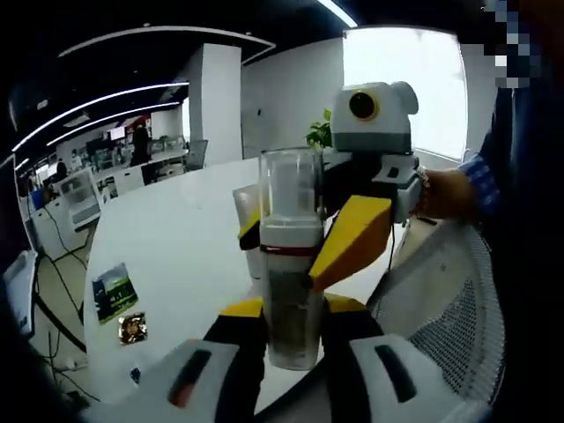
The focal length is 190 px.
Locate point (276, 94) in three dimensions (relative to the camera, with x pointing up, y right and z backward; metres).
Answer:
(2.151, -0.165, -2.936)

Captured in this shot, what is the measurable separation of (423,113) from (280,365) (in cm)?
262.4

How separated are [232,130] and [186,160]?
3.618ft

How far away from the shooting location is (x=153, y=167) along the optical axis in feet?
8.502

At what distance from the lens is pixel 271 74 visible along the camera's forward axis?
2.848 meters

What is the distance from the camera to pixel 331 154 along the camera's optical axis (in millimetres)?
166

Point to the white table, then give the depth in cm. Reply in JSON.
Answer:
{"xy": [176, 238], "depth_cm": 43.7}

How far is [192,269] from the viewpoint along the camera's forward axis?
0.342 m

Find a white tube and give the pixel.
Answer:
[246, 218]

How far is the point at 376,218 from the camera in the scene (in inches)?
2.74

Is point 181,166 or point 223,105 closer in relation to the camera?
point 223,105

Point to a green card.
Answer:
[113, 291]

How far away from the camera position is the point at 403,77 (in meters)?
1.540

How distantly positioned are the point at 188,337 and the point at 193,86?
3488mm

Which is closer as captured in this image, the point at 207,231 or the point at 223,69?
the point at 207,231

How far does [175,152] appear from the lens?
2401 millimetres

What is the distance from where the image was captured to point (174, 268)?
0.337 meters

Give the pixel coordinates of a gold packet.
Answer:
[132,328]

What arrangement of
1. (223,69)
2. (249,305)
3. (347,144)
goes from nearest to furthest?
1. (249,305)
2. (347,144)
3. (223,69)

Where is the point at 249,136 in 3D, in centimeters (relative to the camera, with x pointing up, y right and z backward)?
(161.2, -75.4, -369.1)

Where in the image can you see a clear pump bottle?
(291, 264)

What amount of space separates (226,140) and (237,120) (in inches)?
16.06
